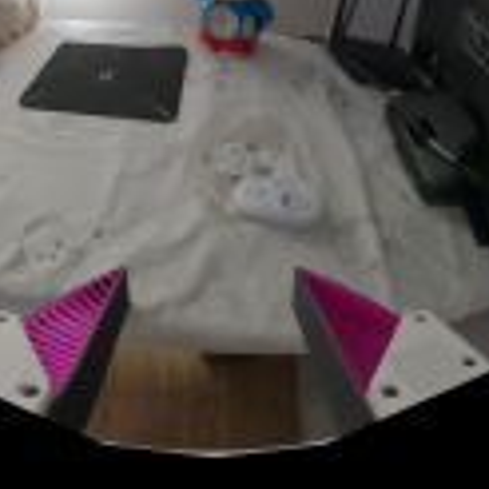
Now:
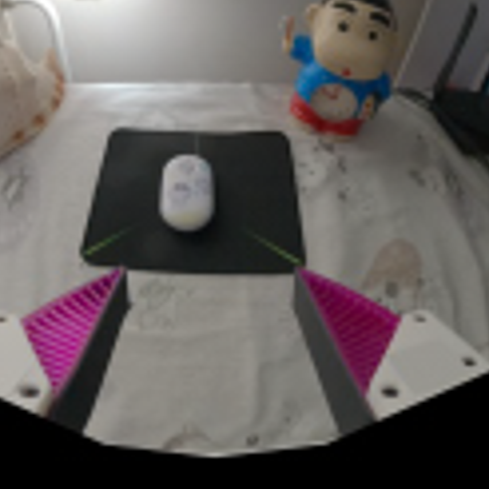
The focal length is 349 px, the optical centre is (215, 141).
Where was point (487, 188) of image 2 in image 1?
[376, 104]
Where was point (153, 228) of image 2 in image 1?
[71, 91]
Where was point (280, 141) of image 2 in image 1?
[180, 52]
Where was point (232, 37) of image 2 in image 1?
[175, 7]
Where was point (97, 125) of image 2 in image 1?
[52, 40]
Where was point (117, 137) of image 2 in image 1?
[63, 46]
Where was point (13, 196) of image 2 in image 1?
out of view
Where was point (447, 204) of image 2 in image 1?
[325, 107]
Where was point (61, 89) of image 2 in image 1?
[34, 22]
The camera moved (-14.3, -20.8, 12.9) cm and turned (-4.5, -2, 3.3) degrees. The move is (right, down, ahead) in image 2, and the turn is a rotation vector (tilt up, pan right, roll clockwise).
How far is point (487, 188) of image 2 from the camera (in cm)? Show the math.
In image 1: (376, 104)
Lens distortion: too large to triangulate
Depth by eye ~ 45.1 cm
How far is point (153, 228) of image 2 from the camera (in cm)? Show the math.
In image 1: (71, 91)
Lens distortion: too large to triangulate
Depth by eye ~ 38.6 cm
